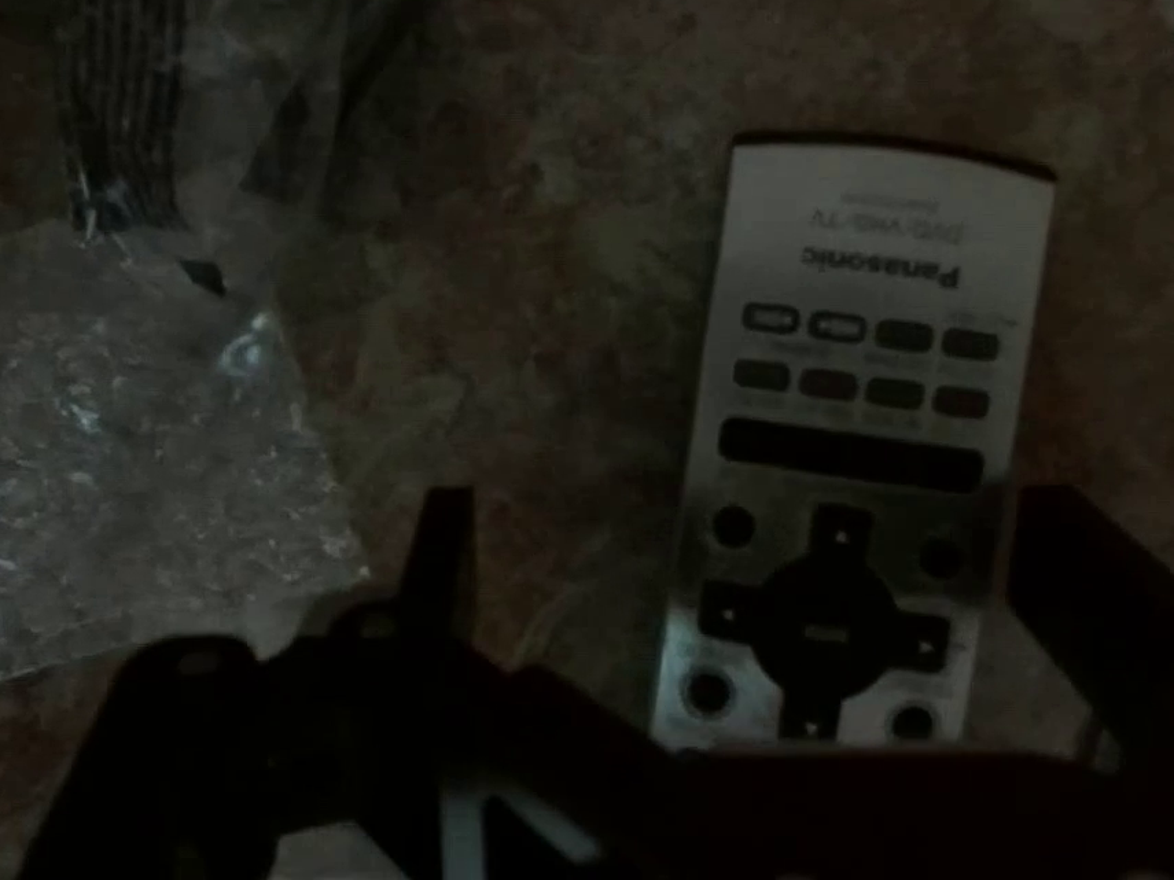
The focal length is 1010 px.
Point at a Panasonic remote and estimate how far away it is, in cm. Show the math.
Pixel: (852, 448)
Edges: (692, 431), (1007, 478)
Size in pixels = √((1007 − 692)² + (478 − 431)²) = 318 px
Physical size ≈ 4.6 cm
Depth = focal length × physical size ÷ size in pixels = 1010 × 4.6 ÷ 318 = 14.6 cm
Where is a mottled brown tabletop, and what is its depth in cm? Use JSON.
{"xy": [526, 343], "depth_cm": 18.0}
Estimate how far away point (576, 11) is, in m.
0.177
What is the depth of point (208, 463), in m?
0.180
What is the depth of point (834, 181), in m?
0.148
